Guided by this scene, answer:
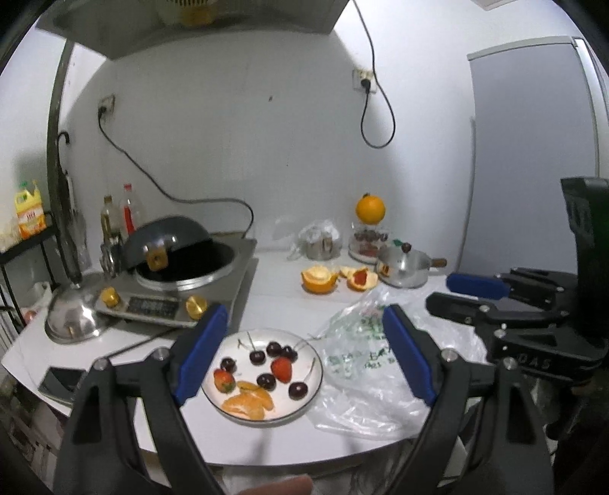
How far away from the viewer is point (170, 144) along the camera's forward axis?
65.9 cm

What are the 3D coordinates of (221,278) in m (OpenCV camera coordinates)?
(-0.170, 0.070, 0.465)

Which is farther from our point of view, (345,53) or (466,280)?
(345,53)

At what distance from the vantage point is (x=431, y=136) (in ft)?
2.508

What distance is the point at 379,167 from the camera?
0.788 meters

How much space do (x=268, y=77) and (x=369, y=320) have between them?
2.581 feet

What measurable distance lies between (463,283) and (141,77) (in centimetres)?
106.6

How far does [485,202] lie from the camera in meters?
0.587

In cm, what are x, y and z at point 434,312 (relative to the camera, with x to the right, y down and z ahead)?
(9.7, 4.9, 14.7)

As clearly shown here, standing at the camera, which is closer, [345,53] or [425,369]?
[425,369]

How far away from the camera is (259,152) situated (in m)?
0.720

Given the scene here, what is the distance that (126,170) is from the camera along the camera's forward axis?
652 mm

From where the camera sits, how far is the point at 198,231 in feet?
1.969

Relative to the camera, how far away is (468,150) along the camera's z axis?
2.628 feet

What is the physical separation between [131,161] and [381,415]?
1001 mm

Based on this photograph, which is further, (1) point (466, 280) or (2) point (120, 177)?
(2) point (120, 177)

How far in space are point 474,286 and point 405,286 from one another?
45.2 centimetres

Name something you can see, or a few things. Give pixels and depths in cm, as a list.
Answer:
- counter [282, 300]: 54.0 cm
- round cherry [298, 389]: 27.3 cm
